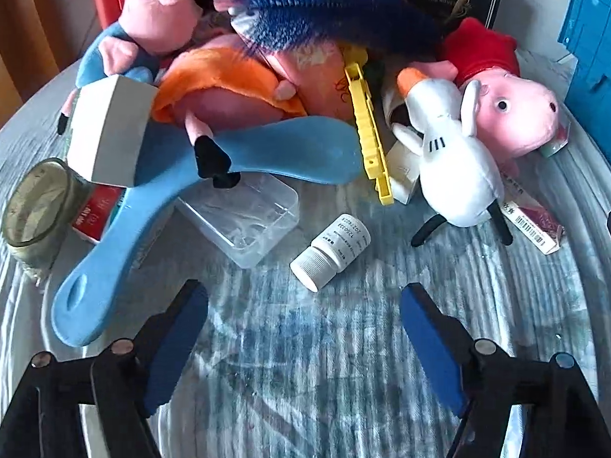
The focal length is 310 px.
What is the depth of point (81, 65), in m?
0.25
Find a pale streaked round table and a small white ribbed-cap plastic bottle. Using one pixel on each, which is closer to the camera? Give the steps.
Pale streaked round table: pixel (302, 390), depth ~ 15.4 cm
Small white ribbed-cap plastic bottle: pixel (332, 251), depth ~ 18.4 cm
Comparison: 15.4 < 18.4
Answer: pale streaked round table
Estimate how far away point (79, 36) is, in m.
0.49
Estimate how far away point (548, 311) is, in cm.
17.3
